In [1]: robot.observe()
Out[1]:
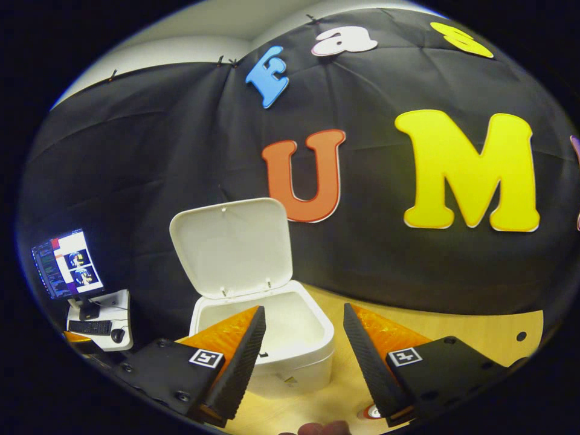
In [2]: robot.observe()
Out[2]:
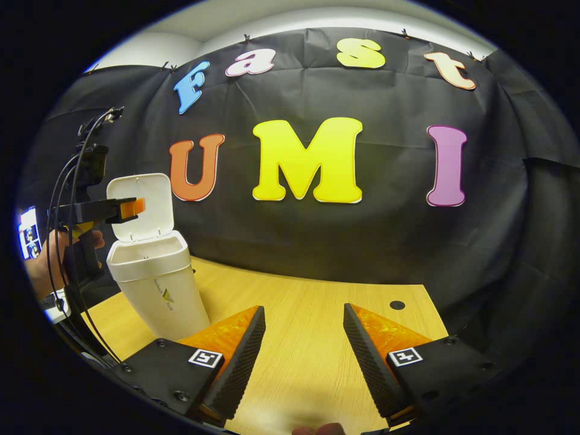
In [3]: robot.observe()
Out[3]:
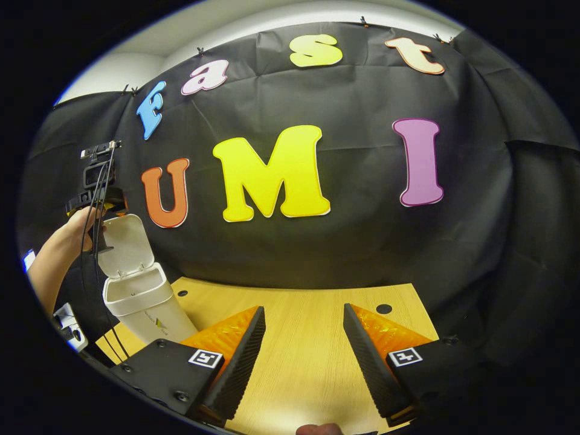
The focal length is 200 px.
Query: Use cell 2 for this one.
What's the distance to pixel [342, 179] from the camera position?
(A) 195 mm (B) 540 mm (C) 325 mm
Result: B
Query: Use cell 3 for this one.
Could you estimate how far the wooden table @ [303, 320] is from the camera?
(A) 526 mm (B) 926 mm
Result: A
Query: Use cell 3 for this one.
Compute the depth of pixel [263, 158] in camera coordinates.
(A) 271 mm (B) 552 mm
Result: B
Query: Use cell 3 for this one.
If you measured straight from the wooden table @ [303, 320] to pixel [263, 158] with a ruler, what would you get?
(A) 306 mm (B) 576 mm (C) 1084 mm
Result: B
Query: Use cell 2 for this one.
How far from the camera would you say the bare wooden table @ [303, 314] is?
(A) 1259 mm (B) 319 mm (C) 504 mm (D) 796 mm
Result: C
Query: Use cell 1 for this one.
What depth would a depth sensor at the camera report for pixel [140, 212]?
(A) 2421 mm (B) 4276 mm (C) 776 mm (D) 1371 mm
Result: C
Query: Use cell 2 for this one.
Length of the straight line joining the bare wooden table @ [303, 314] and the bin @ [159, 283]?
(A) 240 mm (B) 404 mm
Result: B
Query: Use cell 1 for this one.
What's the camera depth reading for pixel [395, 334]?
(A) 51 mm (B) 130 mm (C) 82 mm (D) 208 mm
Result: C
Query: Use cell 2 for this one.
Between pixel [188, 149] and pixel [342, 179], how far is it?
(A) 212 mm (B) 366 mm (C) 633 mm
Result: C
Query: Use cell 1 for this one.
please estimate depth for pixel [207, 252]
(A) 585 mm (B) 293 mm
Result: B
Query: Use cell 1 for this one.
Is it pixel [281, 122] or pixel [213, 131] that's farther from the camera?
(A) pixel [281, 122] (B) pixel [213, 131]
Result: B
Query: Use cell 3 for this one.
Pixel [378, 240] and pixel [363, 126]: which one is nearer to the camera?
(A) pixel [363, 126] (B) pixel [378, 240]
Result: A
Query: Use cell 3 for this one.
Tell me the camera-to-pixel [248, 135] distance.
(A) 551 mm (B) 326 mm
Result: A
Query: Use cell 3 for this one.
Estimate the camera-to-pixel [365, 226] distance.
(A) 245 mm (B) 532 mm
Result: B
